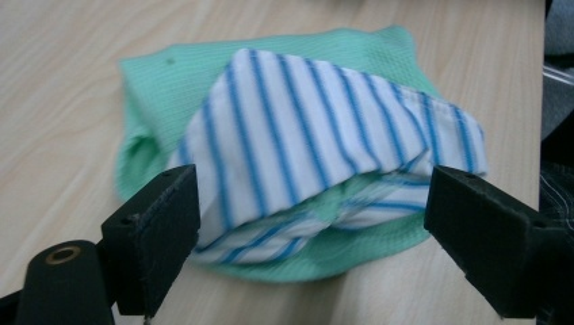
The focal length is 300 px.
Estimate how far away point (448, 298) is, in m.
0.136
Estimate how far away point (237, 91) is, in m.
0.135
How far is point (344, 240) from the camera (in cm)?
13.6
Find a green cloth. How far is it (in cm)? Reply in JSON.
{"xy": [169, 77], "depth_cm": 14.1}
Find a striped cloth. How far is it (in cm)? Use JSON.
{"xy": [303, 125], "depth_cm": 12.9}
